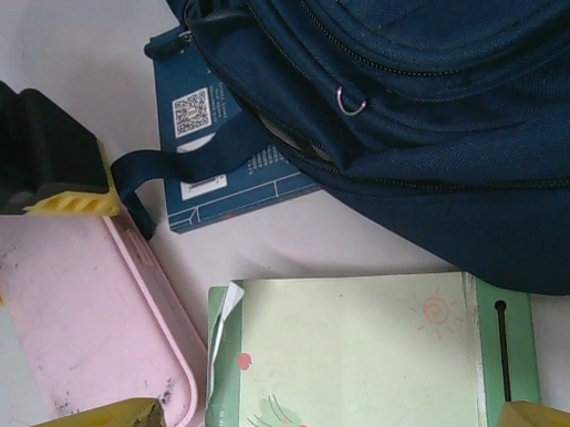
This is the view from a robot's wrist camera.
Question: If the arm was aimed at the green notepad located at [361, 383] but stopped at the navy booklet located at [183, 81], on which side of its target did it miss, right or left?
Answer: Left.

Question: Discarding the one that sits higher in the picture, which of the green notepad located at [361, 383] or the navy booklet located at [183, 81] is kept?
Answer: The green notepad.

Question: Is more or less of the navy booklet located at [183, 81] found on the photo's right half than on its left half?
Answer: Less.

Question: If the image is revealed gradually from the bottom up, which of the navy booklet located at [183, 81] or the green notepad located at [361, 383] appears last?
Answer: The navy booklet.

